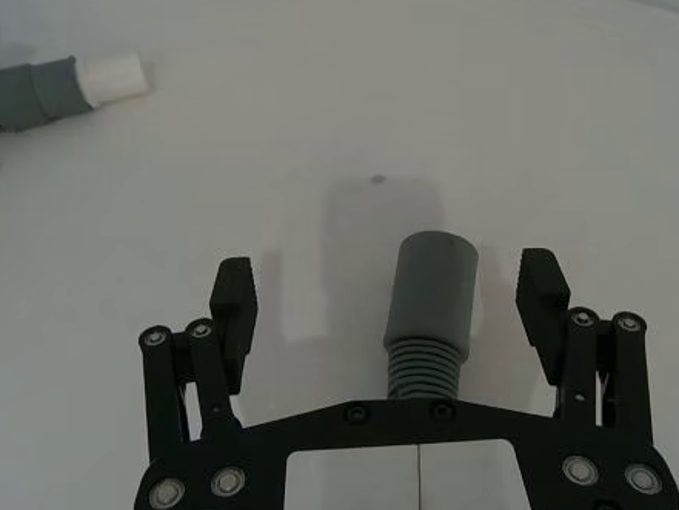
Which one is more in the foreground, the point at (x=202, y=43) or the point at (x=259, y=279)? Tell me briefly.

The point at (x=259, y=279) is closer.

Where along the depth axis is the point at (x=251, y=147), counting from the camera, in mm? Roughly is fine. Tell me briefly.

It's roughly 255 mm from the lens.

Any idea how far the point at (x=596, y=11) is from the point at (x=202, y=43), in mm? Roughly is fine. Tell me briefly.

About 191 mm apart.

